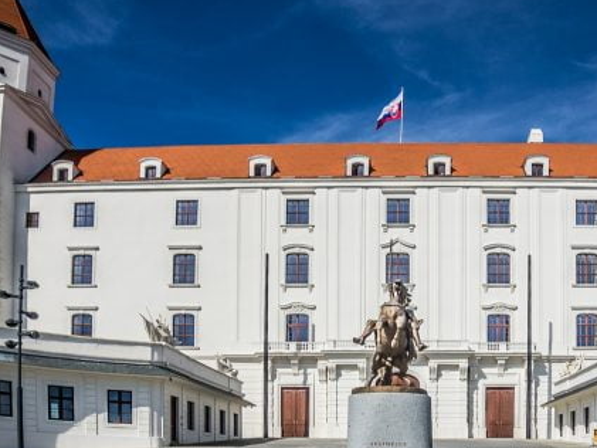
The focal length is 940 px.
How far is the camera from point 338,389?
5146 centimetres

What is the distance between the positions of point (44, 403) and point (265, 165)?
25.1 metres

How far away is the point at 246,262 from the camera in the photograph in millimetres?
53626

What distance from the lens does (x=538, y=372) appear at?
1983 inches

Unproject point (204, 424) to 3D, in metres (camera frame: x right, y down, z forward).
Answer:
(-4.10, 8.93, 42.47)

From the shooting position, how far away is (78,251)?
54.8 metres

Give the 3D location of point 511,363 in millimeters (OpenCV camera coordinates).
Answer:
(11644, 7650, 50521)

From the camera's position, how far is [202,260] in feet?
177

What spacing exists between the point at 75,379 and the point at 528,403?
2444 centimetres

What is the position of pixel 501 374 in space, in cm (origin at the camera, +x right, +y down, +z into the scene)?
(1110, 826, 5055)

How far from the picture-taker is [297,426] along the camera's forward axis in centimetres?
5171

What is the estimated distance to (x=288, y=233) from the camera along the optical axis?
53709mm

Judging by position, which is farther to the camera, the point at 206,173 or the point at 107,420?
the point at 206,173

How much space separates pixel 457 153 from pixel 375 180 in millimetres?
6710

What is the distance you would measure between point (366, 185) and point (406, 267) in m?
5.28

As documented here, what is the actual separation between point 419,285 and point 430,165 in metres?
7.29

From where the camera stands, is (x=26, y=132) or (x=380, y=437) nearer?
(x=380, y=437)

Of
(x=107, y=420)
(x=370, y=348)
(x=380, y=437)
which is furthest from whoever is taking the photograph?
(x=370, y=348)

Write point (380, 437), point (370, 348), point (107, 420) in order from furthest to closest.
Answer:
1. point (370, 348)
2. point (107, 420)
3. point (380, 437)

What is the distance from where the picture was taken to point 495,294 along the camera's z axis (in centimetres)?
5171

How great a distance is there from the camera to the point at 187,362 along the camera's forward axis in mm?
39416

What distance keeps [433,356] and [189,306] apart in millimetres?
13957

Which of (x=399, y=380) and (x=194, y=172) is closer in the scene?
(x=399, y=380)
